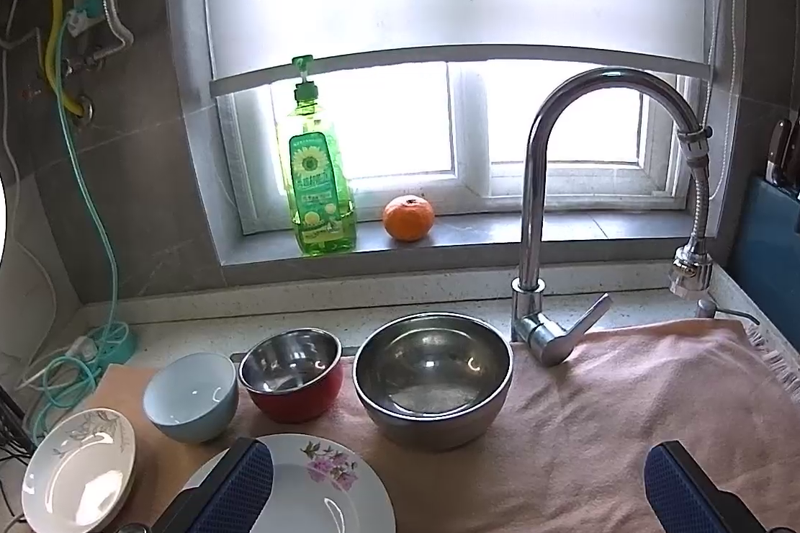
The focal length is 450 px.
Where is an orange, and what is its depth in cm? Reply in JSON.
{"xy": [408, 217], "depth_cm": 61.4}
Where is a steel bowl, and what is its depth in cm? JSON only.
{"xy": [432, 377], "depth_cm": 43.0}
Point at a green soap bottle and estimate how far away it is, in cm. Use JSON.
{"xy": [320, 197], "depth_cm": 56.8}
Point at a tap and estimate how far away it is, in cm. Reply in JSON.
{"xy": [532, 328], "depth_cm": 49.0}
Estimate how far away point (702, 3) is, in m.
0.488
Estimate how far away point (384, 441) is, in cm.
40.2
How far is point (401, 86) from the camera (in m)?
0.627
